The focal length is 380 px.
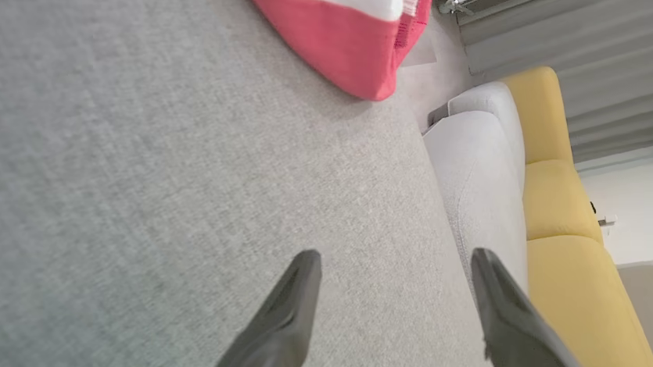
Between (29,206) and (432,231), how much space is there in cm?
27.7

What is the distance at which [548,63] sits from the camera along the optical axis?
3.138 meters

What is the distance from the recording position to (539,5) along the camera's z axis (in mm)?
3048

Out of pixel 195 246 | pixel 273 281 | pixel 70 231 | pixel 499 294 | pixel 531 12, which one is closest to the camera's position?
pixel 499 294

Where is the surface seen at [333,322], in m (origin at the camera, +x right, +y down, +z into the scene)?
(0.003, 0.065, 0.174)

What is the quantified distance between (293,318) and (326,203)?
113 millimetres

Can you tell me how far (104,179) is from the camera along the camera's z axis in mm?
116

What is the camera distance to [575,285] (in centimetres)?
117.2

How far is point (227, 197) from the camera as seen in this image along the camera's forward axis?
147mm

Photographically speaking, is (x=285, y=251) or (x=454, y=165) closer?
(x=285, y=251)

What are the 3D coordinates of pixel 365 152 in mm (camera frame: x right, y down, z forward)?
(25, -19, 242)

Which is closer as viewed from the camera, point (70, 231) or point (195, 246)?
point (70, 231)

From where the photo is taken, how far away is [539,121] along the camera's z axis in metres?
2.521

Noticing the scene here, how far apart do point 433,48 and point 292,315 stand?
237.2cm

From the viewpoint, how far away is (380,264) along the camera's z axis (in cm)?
22.1

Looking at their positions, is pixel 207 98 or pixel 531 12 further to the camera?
pixel 531 12

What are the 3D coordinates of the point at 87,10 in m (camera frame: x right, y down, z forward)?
(-0.067, -0.049, 0.125)

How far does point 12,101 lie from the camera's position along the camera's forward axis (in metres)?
0.104

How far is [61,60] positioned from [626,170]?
11.524 ft

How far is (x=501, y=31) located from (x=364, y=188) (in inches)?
141.67

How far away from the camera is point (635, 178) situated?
8.109 feet

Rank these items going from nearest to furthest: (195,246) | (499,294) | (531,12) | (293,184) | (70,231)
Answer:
(499,294) < (70,231) < (195,246) < (293,184) < (531,12)

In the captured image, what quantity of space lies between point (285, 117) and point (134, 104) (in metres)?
0.068
